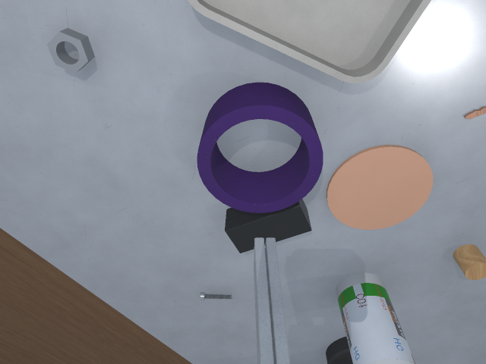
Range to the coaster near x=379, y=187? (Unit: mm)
Roughly 326 millimetres.
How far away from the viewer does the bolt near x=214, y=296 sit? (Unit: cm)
The depth is 42.2 centimetres.
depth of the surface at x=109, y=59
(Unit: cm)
Around 26.6 centimetres.
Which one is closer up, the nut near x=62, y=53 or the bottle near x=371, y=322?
The nut, it seems.
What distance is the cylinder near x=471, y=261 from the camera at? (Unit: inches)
The depth is 14.0 inches.
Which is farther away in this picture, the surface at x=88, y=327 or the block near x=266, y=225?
The surface at x=88, y=327 is the farther one.
